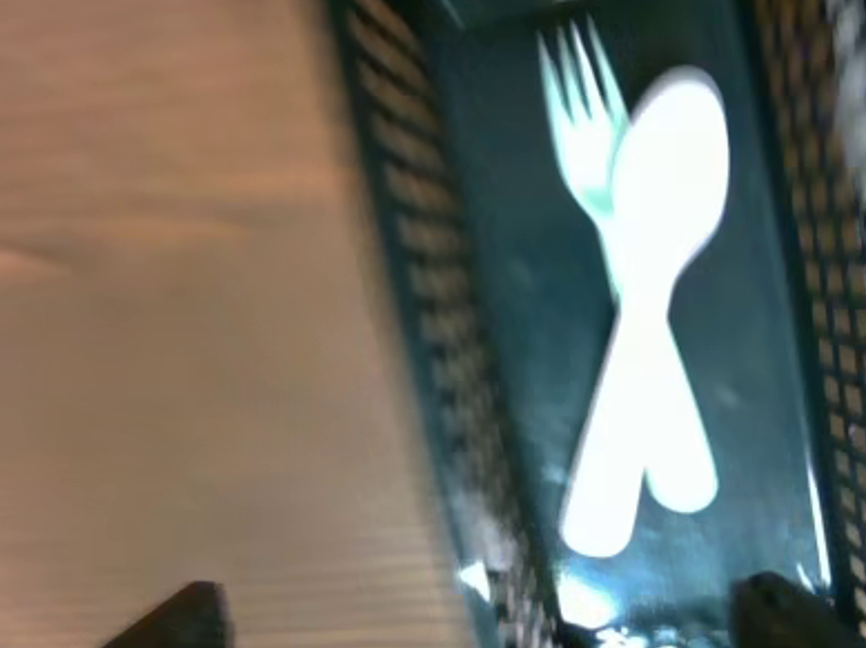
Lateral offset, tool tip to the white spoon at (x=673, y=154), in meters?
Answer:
0.053 right
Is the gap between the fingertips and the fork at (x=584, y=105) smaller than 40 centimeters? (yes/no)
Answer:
yes
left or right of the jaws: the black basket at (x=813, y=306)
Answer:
right
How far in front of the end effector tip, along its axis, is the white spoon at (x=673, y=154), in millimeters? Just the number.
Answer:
162
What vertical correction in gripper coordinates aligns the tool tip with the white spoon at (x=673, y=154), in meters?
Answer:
0.029 up
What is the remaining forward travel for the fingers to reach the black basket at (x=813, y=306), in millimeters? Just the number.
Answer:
143
